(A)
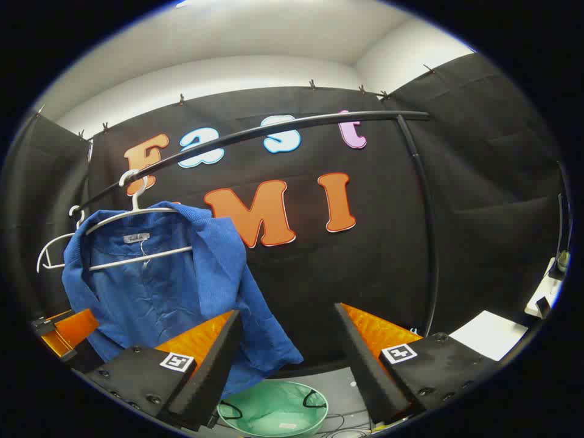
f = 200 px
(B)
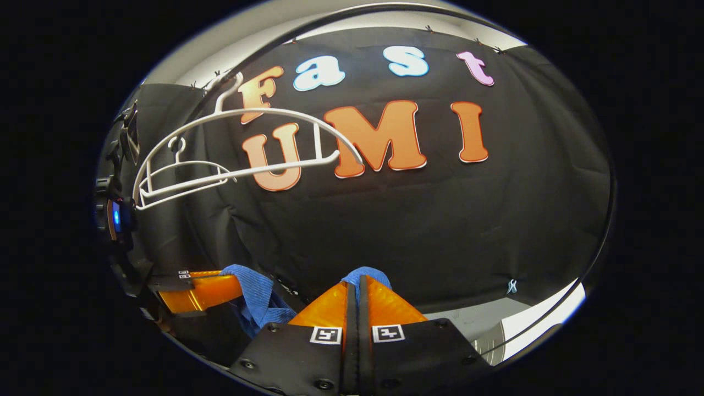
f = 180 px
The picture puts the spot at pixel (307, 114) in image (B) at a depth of 664 millimetres.
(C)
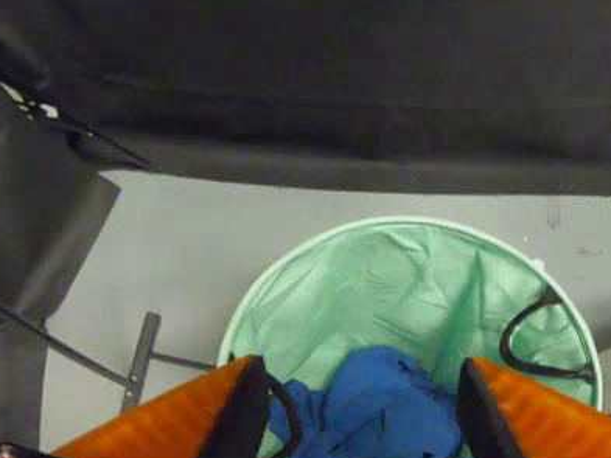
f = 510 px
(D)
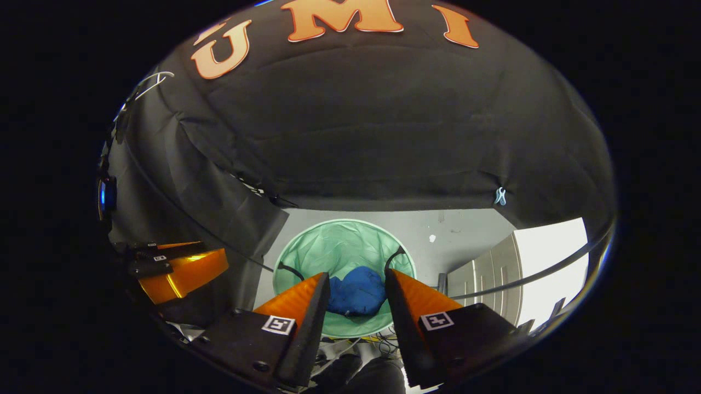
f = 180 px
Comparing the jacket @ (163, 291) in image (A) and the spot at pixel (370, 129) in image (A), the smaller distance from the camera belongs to the jacket @ (163, 291) in image (A).
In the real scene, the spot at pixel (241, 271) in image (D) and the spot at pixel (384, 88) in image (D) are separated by 1135 millimetres, point to point.
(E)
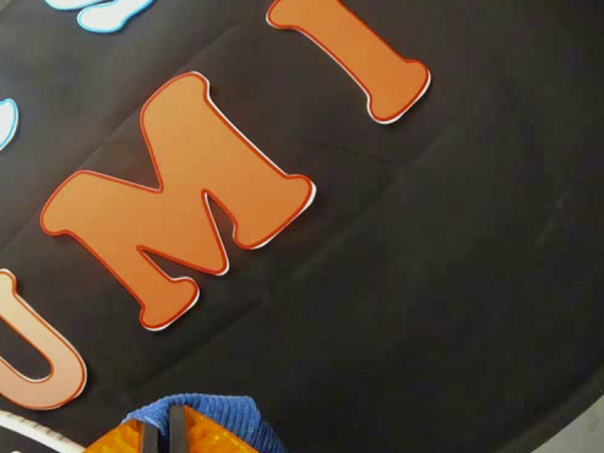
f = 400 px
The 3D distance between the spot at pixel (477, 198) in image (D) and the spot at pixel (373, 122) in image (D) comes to 961 millimetres.
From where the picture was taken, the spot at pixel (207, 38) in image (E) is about 604 millimetres away.
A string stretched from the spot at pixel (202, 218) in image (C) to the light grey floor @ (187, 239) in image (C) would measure 58 millimetres.
